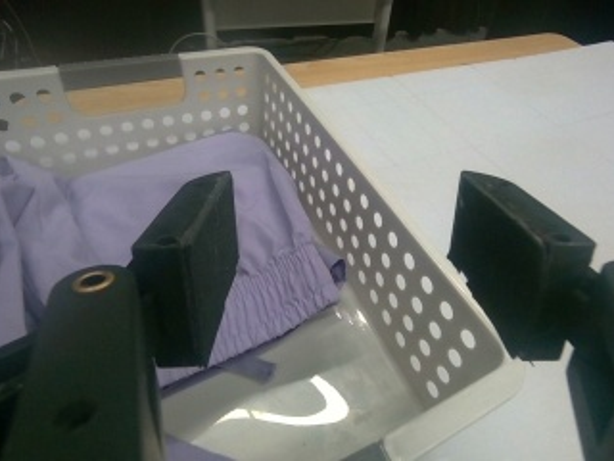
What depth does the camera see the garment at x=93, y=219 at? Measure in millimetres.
266
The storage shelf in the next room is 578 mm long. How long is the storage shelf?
578 mm
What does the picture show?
A robot gripper's dark jaws are above a light plastic basket holding a piece of purple clothing.
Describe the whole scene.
A light grey basket with round holes in its sides sits on a table with a white covering and a wooden edge. Purple fabric with a gathered edge lies inside it, and two dark gripper fingers reach in from the left and right. The background is dark.
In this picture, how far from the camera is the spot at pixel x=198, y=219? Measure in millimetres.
85
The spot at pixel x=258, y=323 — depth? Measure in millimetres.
214
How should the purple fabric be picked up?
Pinch a fold gently and lift slowly.
